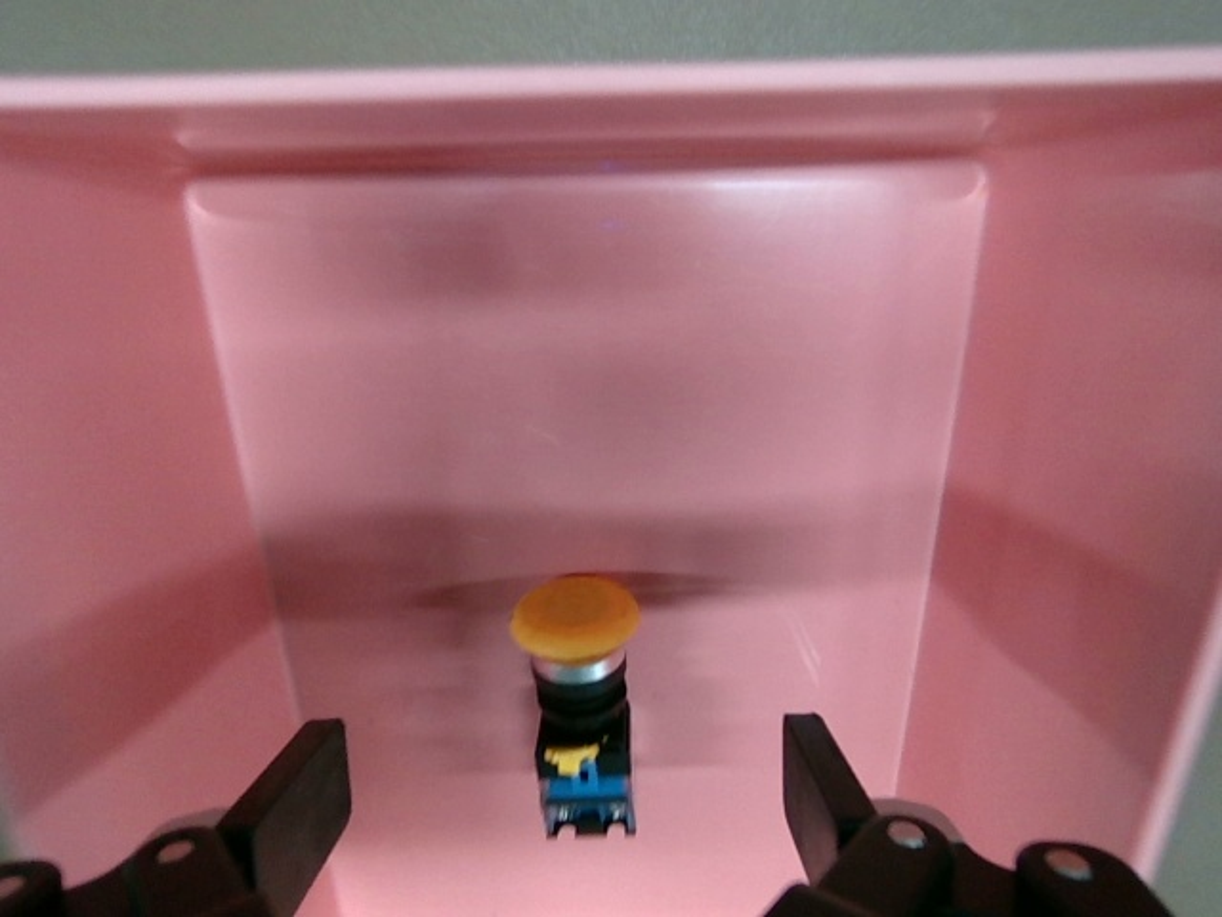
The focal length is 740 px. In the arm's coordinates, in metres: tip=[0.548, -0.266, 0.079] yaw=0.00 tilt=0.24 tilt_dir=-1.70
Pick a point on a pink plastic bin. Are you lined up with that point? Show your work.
Pink plastic bin: pixel (833, 354)
Going straight down, the gripper lands at: (587, 556)
Gap right in the image ≈ 0.073 m
Gap up in the image ≈ 0.067 m
Image right, in the arm's axes = (cos(yaw), sin(yaw)) = (cos(0.00), sin(0.00)) = (1.000, 0.000)
Image up, in the arm's axes = (-sin(yaw), cos(yaw)) = (0.000, 1.000)
Move = gap right * image right + gap up * image up = 0.073 * (1.000, 0.000) + 0.067 * (0.000, 1.000) = (0.073, 0.067) m
New position = tip + move = (0.548, -0.266) + (0.073, 0.067) = (0.621, -0.199) m
Length of the move = sqrt(0.073^2 + 0.067^2) = 0.099 m
Lined up (within 0.02 m)? 0.099 >= 0.02, so no
